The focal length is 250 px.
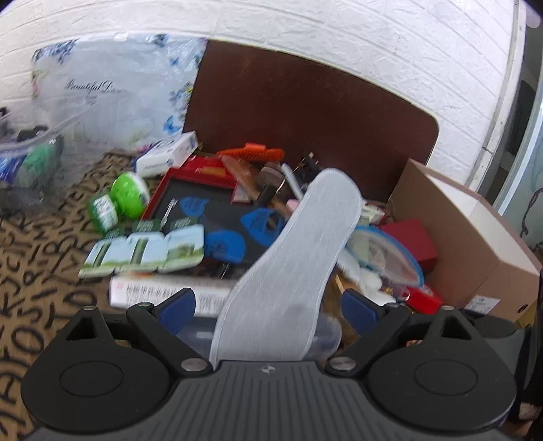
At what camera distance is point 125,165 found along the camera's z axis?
1.266ft

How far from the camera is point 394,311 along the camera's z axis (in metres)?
0.087

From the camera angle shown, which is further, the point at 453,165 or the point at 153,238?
the point at 453,165

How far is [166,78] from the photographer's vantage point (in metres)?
0.375

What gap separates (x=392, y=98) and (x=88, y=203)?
0.511 meters

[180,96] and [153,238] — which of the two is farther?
[180,96]

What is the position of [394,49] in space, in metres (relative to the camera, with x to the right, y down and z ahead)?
(0.254, -0.363, 0.360)

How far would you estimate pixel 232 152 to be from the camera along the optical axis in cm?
37.6

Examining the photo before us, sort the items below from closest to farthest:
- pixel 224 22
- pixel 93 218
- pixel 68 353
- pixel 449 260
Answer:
1. pixel 68 353
2. pixel 93 218
3. pixel 449 260
4. pixel 224 22

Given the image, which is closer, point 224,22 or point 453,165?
point 224,22

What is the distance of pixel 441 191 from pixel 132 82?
1.887 ft

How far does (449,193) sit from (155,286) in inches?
22.96

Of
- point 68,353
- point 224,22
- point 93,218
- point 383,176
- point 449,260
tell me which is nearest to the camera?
point 68,353

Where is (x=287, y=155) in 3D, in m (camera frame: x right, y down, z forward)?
(0.037, -0.142, 0.464)

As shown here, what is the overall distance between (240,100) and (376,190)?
0.326 m

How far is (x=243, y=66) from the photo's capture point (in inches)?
14.59

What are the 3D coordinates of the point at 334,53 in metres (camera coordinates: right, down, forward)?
(0.125, -0.334, 0.379)

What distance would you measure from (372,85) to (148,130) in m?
0.434

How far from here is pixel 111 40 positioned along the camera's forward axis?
12.39 inches

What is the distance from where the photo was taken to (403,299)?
0.262m

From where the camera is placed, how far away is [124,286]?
159mm

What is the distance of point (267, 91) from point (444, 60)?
411 millimetres

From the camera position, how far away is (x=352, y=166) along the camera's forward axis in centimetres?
46.8
